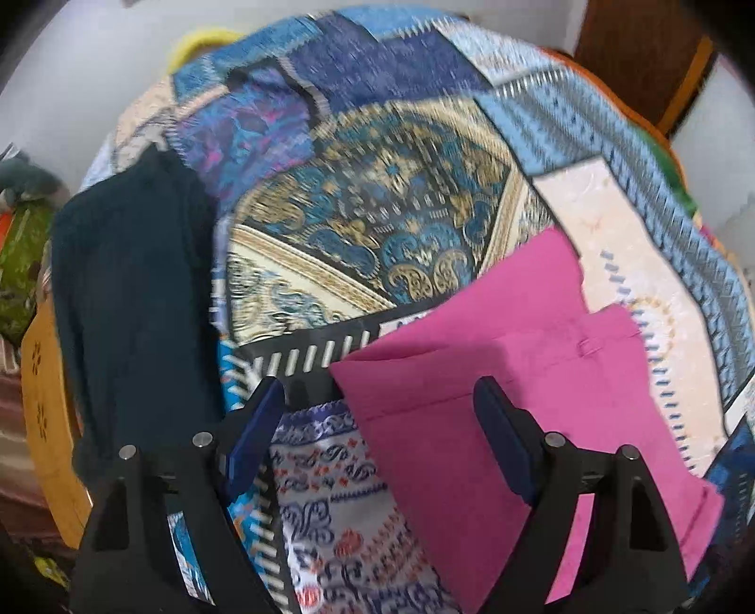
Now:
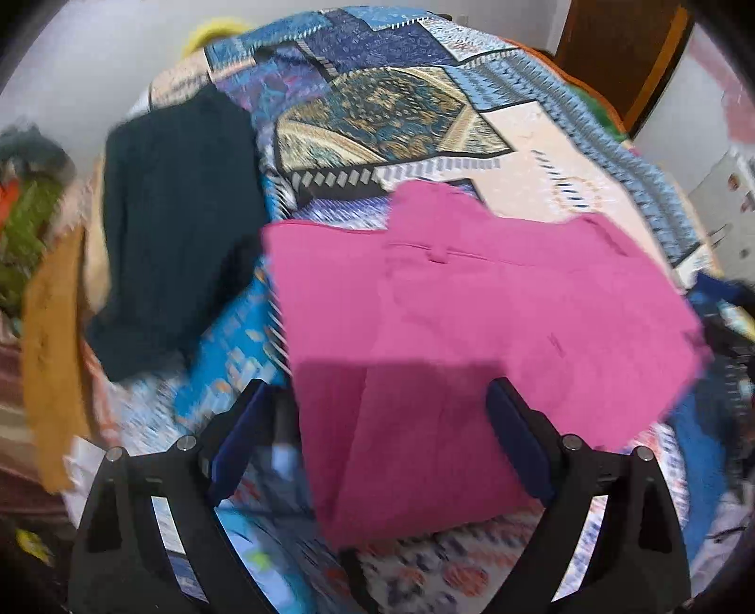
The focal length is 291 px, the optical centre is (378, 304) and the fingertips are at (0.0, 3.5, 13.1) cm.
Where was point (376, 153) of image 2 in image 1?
[379, 294]
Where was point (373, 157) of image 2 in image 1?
[376, 301]
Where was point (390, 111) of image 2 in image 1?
[402, 199]
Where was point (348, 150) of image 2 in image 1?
[334, 294]
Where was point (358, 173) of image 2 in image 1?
[352, 339]
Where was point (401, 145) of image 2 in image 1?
[420, 272]
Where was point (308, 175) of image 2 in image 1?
[276, 358]
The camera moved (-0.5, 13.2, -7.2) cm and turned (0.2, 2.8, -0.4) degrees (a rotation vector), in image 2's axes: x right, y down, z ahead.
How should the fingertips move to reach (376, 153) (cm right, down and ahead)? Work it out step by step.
In image 1: (379, 294)
Lens distortion: too large to triangulate
Estimated depth ≈ 23.9 cm
Right of the camera ≈ -0.2 cm
Down from the camera ≈ -13.6 cm
Offset = (right, down, depth) - fingertips = (-0.2, -13.6, 23.9) - (0.0, 3.5, 13.1) = (-0.2, -17.1, 10.8) cm
If I closed now, would that point be between the fingertips? no
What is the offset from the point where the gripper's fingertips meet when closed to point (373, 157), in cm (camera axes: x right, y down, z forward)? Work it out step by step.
In image 1: (376, 301)
Lens distortion: too large to triangulate
Estimated depth ≈ 23.8 cm
Right of the camera ≈ -0.4 cm
Down from the camera ≈ -13.2 cm
Offset = (right, down, depth) - fingertips = (-0.4, -13.2, 23.8) - (0.0, 3.5, 13.1) = (-0.4, -16.7, 10.7) cm
If I closed now, would that point be between the fingertips? no
